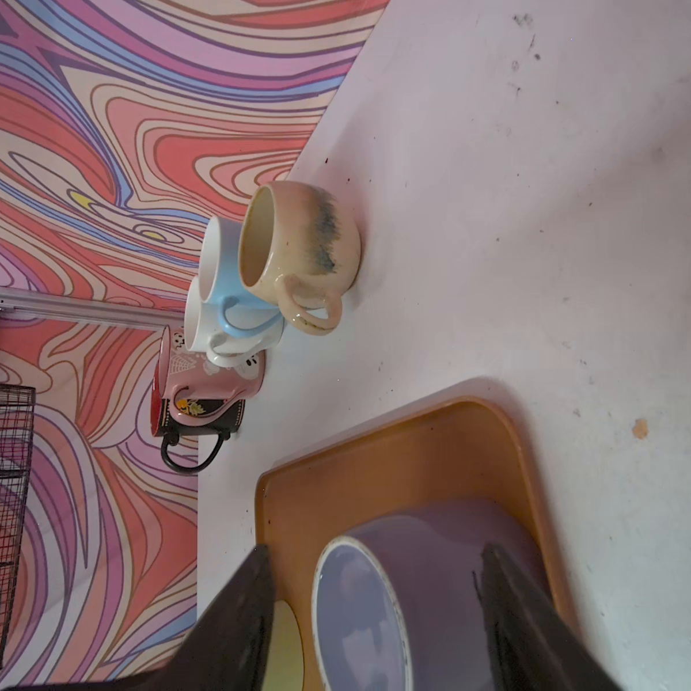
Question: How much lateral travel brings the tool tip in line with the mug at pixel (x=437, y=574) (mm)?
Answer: 25 mm right

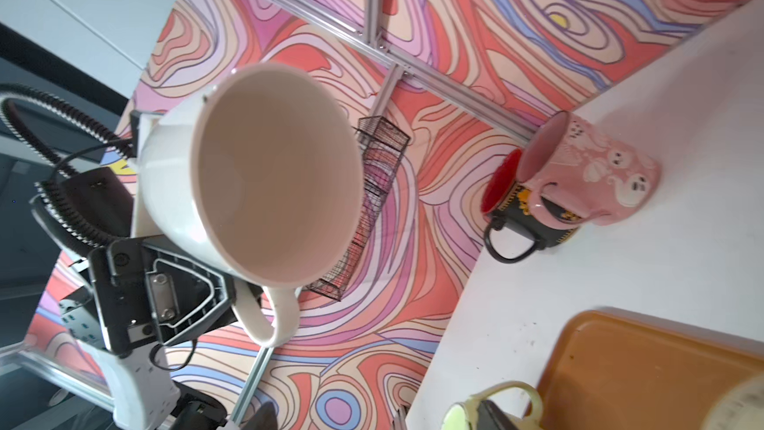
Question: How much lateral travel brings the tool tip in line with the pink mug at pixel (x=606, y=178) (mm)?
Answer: 249 mm right

